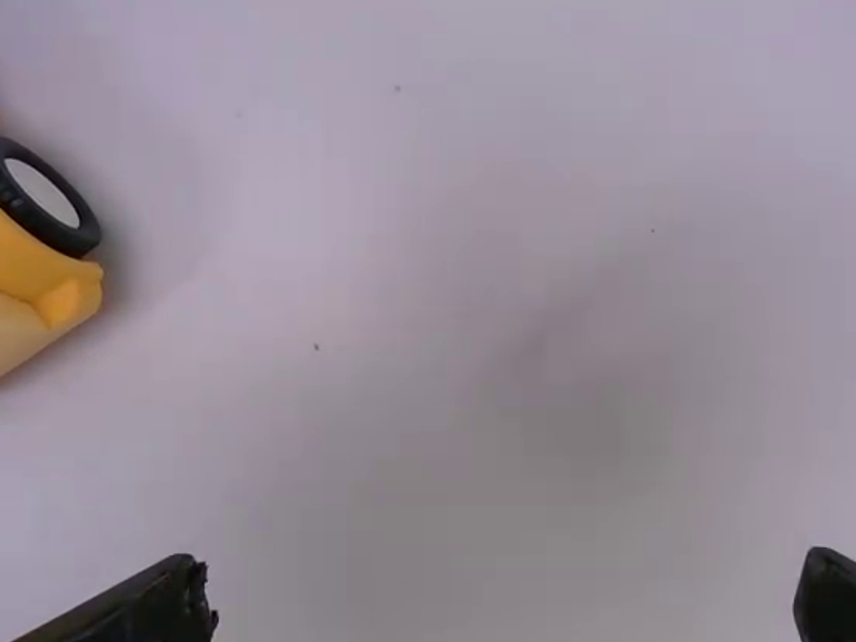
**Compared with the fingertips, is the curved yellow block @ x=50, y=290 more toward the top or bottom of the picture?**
top

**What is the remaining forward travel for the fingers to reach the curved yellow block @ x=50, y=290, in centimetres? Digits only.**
4.2

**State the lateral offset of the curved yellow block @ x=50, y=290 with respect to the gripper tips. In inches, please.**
left by 3.5

